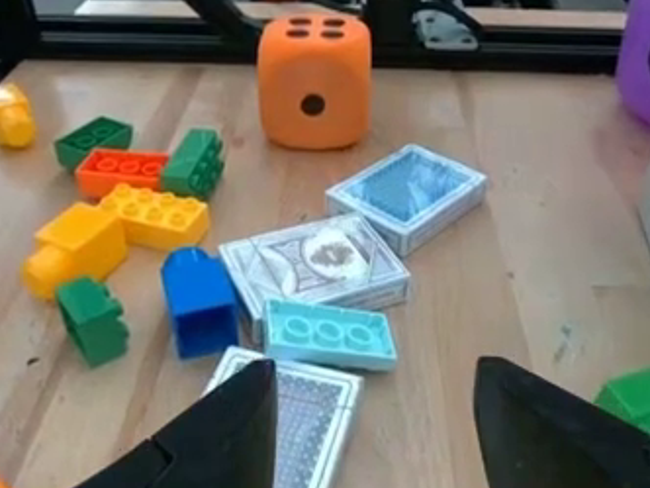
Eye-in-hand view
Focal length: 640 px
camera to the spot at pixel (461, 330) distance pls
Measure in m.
0.34
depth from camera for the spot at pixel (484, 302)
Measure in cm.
35
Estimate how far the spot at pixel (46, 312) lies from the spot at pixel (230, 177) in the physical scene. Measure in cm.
17
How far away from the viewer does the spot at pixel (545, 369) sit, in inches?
12
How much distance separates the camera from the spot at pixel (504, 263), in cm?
38
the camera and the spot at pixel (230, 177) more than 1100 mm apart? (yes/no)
no
